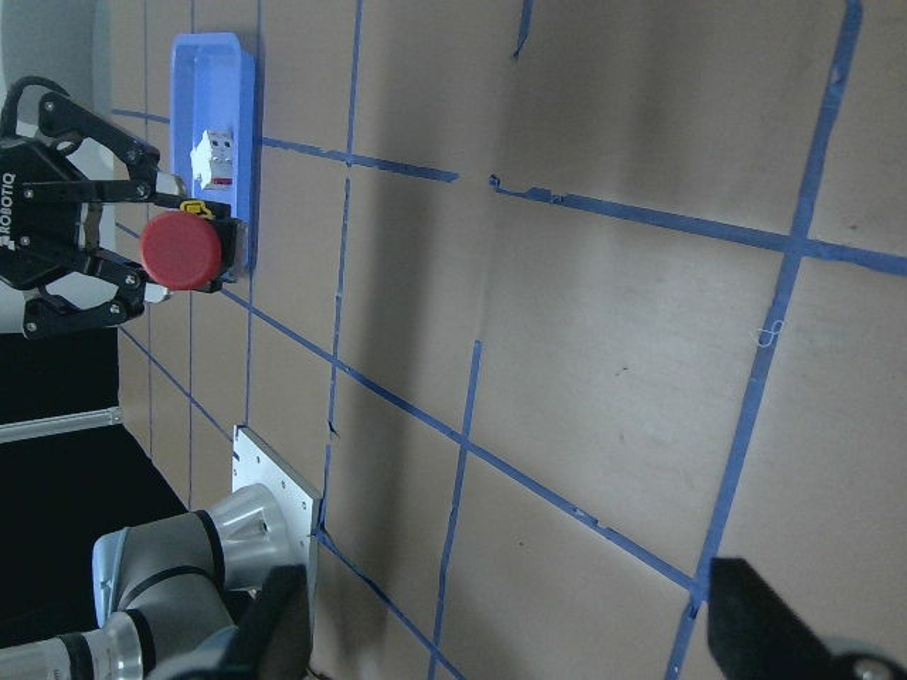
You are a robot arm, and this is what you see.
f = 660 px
- In this wrist-cam shot, is the red cap seen at (177,247) on the left or the right side of the fingers? Answer in a sentence.
- I'd say left.
- Going 14 cm along the direction the fingers point: short of the red cap seen at (177,247) still?
- Yes.
